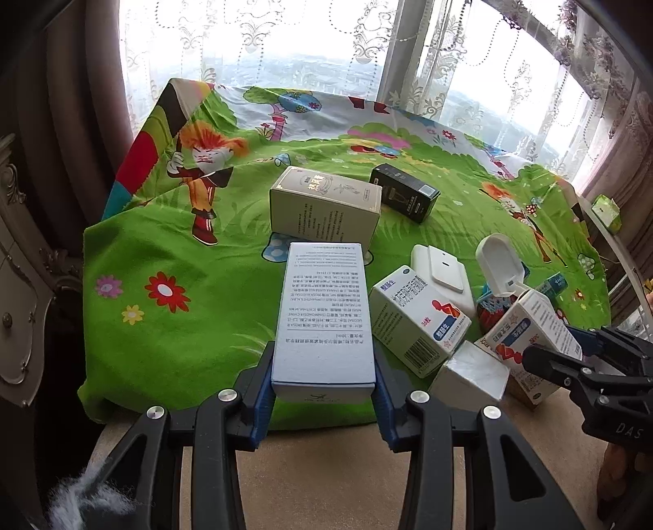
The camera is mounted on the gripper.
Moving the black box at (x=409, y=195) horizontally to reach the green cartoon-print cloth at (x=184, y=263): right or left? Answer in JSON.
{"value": "left"}
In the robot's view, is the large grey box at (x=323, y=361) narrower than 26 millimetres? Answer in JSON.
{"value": false}
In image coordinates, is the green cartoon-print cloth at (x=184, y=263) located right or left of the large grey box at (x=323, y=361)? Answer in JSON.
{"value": "left"}
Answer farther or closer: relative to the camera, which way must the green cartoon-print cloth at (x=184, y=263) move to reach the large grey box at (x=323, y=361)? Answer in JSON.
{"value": "closer"}
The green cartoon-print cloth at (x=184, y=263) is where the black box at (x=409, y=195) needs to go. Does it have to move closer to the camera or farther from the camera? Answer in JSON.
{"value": "closer"}
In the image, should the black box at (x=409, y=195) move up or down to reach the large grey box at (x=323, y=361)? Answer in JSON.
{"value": "down"}
